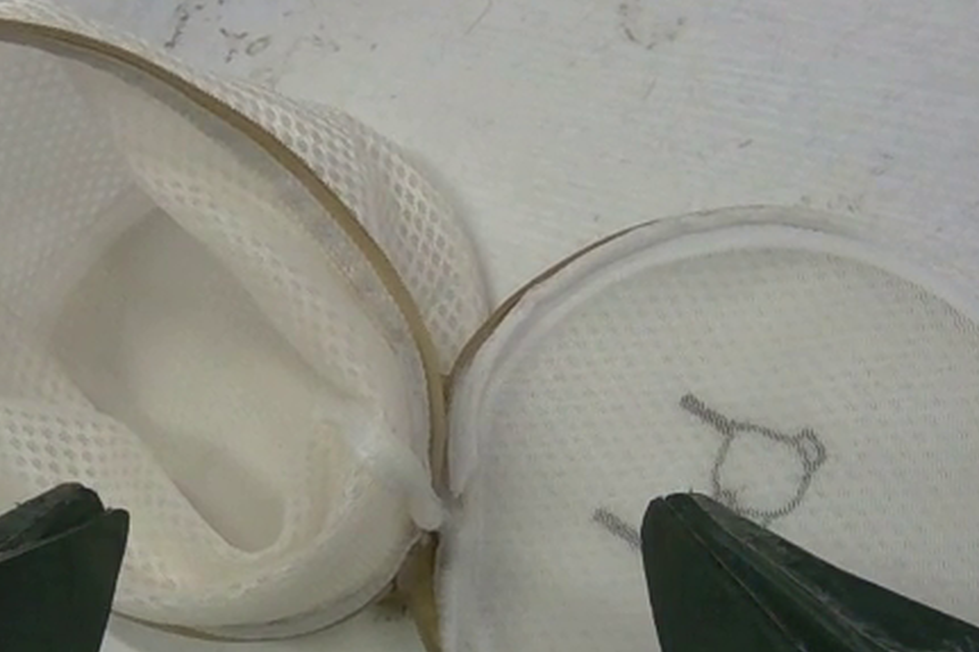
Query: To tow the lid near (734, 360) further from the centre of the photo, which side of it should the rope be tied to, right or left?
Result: Right.
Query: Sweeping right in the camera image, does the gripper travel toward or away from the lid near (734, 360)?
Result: Toward.
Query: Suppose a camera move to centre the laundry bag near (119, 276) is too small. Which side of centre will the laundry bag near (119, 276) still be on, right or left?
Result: Left.
